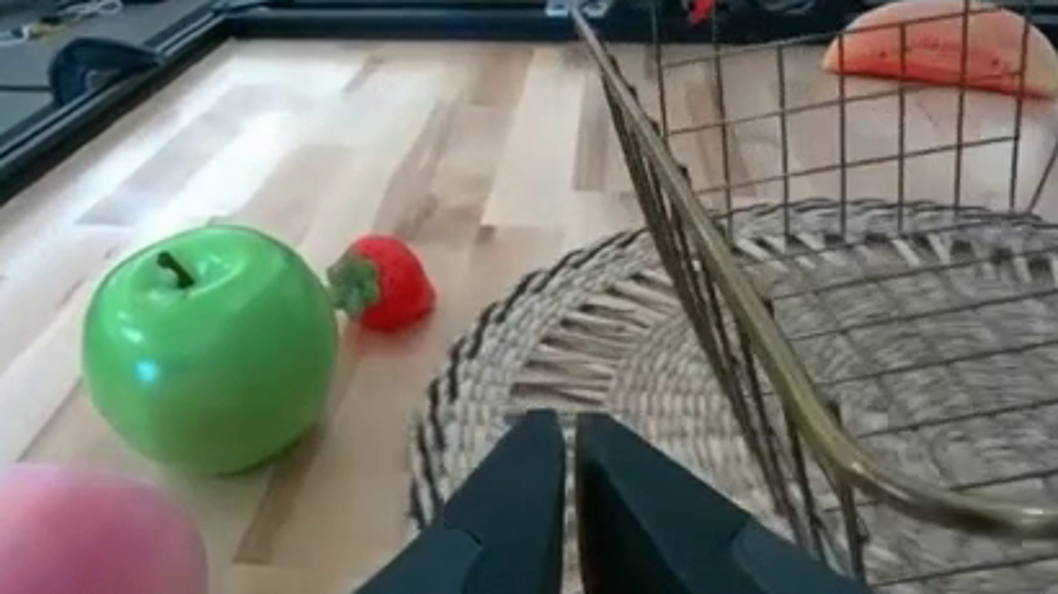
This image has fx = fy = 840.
Input: For which would a laser rangefinder at the camera measure a shorter light flight time: the pink peach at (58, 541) or the strawberry at (378, 277)?
Output: the pink peach
Input: Reading the picture like a line of English text, which of the pink peach or the strawberry at (378, 277) would you reach last?
Output: the strawberry
Input: The arm nudges the green apple directly toward the strawberry at (378, 277). In which image direction does the green apple move, left or right?
Output: right
Input: If you spun the picture half a turn, which of the strawberry at (378, 277) or the pink peach would sit higher in the frame?
Output: the pink peach
Input: Placing ten identical items end to end, which would make the longer row: ten of the green apple or the strawberry at (378, 277)?
Output: the green apple
Input: In a largest-first ranking, would it be wrong to place the strawberry at (378, 277) ahead of the green apple?
Output: yes
